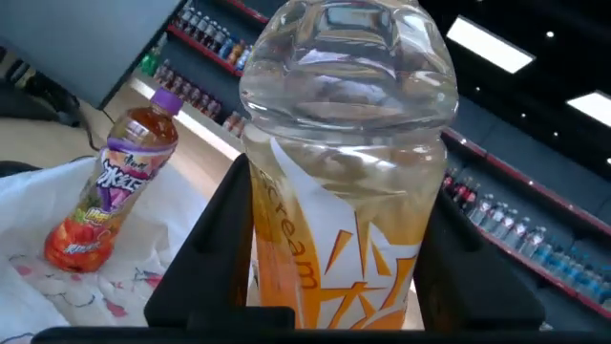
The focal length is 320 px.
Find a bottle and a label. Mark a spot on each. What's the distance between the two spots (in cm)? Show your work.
Bottle: at (136, 152), depth ≈ 32.2 cm
Label: at (338, 249), depth ≈ 8.8 cm
Difference in the image plane ≈ 18.7 cm
Depth difference = 32.2 - 8.8 = 23.4 cm
Straight-line distance = √(difference in the image plane² + depth difference²) = √(18.7² + 23.4²) = 30.0 cm
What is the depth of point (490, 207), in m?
1.819
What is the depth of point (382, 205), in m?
0.083
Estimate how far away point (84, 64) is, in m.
0.545
